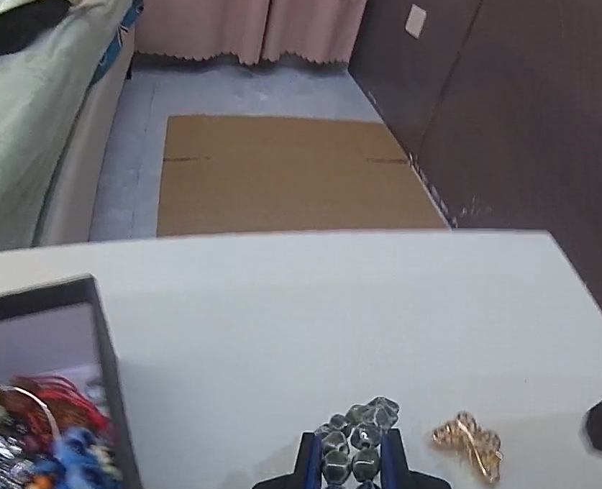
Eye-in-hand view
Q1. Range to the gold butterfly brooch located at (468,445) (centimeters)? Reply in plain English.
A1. The camera is separated from the gold butterfly brooch located at (468,445) by 18.9 cm.

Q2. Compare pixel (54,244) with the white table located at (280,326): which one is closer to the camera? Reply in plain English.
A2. Of the two, pixel (54,244) and the white table located at (280,326), the one nearest the camera is the white table located at (280,326).

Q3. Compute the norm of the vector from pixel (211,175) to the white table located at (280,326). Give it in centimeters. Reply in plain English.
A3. The 3D distance between pixel (211,175) and the white table located at (280,326) comes to 89.0 cm.

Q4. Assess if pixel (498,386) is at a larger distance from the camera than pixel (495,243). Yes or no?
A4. No.

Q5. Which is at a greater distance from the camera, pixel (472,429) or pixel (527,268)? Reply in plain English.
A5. Comparing pixel (527,268) and pixel (472,429), the more distant object is pixel (527,268).

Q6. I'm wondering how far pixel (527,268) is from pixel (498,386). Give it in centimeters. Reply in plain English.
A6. A straight line from pixel (498,386) to pixel (527,268) would be 11.5 cm long.

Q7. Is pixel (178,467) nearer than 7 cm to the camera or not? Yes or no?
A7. No.

